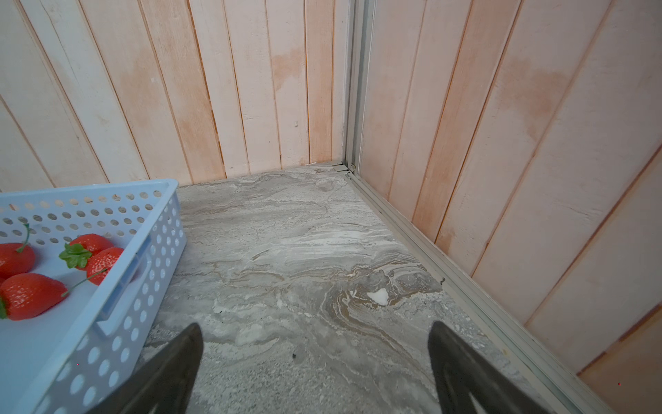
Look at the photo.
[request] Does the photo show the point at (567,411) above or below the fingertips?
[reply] Below
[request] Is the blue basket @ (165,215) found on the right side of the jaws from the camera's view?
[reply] No
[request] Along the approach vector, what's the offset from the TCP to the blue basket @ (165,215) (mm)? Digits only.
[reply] 148
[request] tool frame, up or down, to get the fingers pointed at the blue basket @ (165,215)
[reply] down
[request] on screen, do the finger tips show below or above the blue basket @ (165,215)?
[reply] Below
